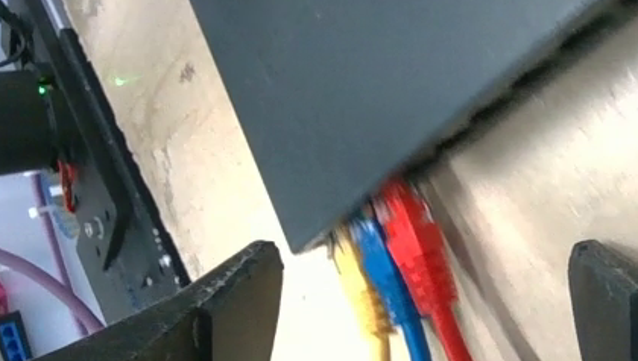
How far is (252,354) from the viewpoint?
12.6cm

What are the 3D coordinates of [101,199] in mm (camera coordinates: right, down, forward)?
(-122, 11, 402)

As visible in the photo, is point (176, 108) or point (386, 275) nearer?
point (386, 275)

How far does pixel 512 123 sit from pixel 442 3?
0.125 feet

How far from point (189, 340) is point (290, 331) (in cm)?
18.1

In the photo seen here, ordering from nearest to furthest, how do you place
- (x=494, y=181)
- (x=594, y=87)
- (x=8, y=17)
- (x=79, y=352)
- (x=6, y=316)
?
1. (x=79, y=352)
2. (x=594, y=87)
3. (x=494, y=181)
4. (x=8, y=17)
5. (x=6, y=316)

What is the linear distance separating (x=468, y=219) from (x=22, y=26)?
0.384 m

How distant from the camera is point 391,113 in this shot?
0.505ft

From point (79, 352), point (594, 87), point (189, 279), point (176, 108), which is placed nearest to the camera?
point (79, 352)

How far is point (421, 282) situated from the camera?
0.562 ft

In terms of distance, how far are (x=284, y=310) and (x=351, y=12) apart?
0.485ft

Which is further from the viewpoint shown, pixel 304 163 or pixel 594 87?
pixel 304 163

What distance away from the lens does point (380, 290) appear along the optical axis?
0.186 m

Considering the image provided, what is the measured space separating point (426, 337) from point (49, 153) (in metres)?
0.310

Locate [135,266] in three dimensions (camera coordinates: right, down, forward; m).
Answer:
(-0.102, 0.049, 0.399)

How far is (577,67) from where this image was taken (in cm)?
13.7

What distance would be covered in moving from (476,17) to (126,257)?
32.3 cm

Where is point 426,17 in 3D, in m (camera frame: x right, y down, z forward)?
(0.023, -0.035, 0.139)

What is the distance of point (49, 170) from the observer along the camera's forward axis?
17.57 inches

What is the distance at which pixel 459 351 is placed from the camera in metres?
0.167

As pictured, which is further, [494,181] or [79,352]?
[494,181]

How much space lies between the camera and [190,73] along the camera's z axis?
30.3 cm

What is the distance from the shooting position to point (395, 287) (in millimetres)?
180
